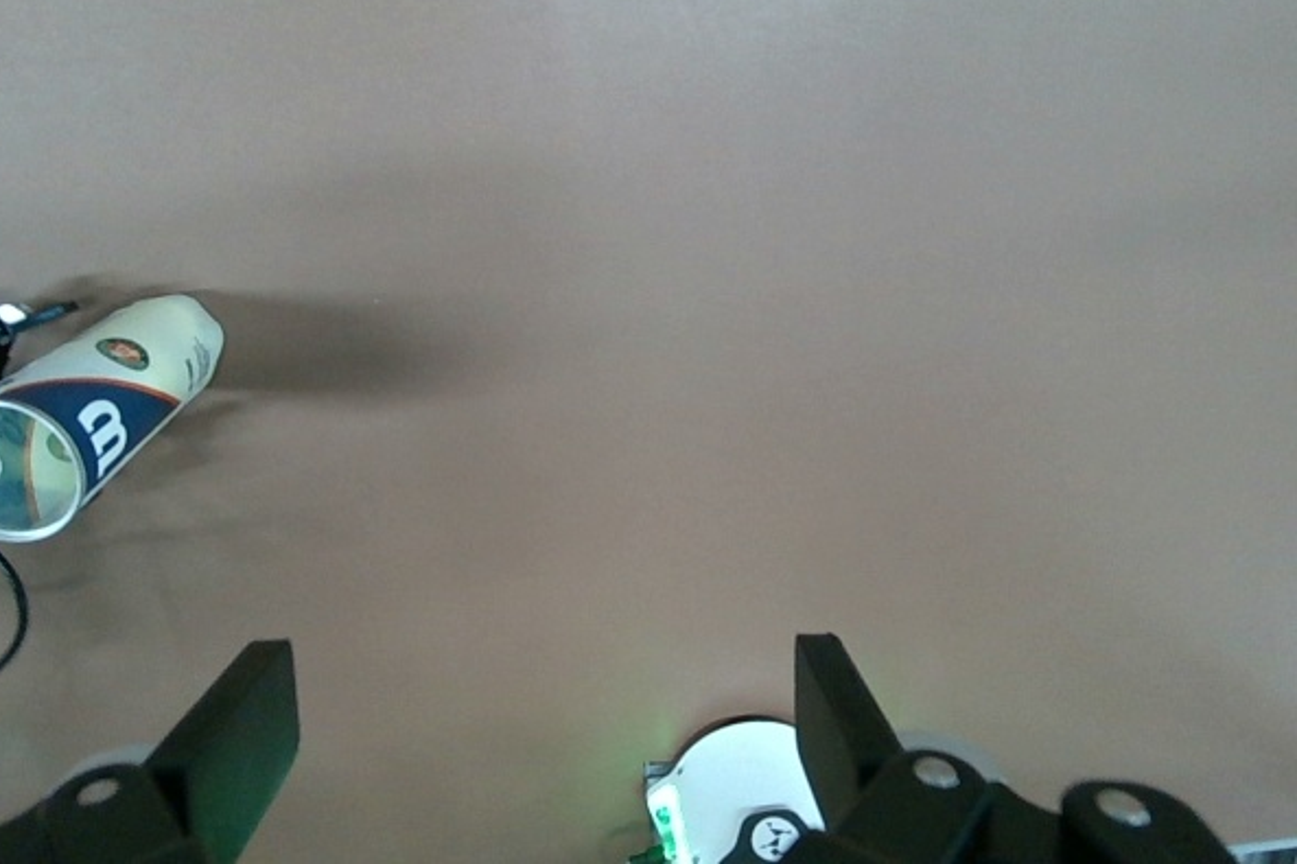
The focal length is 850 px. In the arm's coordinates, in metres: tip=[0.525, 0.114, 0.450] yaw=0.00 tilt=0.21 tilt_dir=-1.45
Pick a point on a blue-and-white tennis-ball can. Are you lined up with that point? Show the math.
Blue-and-white tennis-ball can: pixel (16, 458)
Spot straight below the gripper: (561, 224)
Gap right in the picture ≈ -0.304 m
Gap up in the picture ≈ -0.096 m
Picture right, in the arm's axes = (cos(yaw), sin(yaw)) = (cos(0.00), sin(0.00)) = (1.000, 0.000)
Picture up, in the arm's axes = (-sin(yaw), cos(yaw)) = (0.000, 1.000)
Move = gap right · picture right + gap up · picture up = -0.304 · (1.000, 0.000) + (-0.096) · (0.000, 1.000) = (-0.304, -0.096) m
Goal = tip + move = (0.525, 0.114) + (-0.304, -0.096) = (0.221, 0.018) m
Distance to move = √((-0.304)² + (-0.096)²) = 0.319 m
Lined up (within 0.02 m)? 0.319 ≥ 0.02, so no
